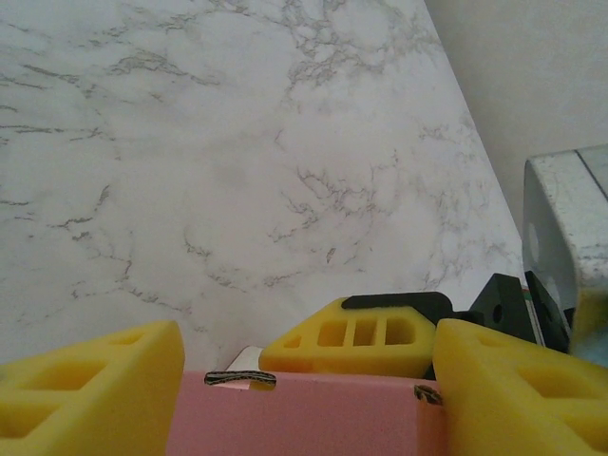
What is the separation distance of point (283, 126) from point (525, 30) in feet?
1.53

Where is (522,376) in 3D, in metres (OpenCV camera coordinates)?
(0.041, 0.028, 0.069)

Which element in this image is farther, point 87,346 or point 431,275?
point 431,275

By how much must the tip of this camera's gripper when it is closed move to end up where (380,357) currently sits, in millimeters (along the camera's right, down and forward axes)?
(23, 11, 21)

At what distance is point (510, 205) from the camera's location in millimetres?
605

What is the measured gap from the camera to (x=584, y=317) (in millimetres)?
69

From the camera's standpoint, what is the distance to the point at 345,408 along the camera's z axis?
0.289 feet

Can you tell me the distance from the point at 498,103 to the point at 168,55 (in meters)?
0.53

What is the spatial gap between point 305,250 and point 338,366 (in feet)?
0.43

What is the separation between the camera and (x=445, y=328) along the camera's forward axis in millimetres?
86

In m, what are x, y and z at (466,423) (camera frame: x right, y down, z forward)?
(0.033, 0.040, 0.075)

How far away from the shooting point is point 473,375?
0.07m

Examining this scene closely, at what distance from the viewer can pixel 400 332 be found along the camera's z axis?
129 mm

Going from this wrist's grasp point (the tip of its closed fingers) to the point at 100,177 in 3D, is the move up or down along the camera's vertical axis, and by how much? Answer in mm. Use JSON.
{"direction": "up", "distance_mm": 52}

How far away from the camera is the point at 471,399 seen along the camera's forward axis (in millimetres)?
73

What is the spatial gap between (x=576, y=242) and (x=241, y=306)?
16.5 centimetres

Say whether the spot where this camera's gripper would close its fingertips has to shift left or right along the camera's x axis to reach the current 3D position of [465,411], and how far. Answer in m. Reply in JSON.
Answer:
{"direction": "right", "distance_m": 0.032}

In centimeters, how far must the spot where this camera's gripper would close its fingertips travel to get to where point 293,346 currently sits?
4.1

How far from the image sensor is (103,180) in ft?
0.56

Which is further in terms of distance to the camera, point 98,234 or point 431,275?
point 431,275

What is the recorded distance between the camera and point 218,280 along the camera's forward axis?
198 millimetres

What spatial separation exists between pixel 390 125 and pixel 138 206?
0.901 feet

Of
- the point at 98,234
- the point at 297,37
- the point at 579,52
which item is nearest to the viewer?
the point at 98,234

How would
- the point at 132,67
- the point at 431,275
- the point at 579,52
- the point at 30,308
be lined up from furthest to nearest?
the point at 579,52
the point at 431,275
the point at 132,67
the point at 30,308

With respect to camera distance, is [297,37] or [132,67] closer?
[132,67]

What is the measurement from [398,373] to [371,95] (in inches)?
12.03

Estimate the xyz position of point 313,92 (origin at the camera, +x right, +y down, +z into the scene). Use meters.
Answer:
(0.008, -0.108, 0.299)
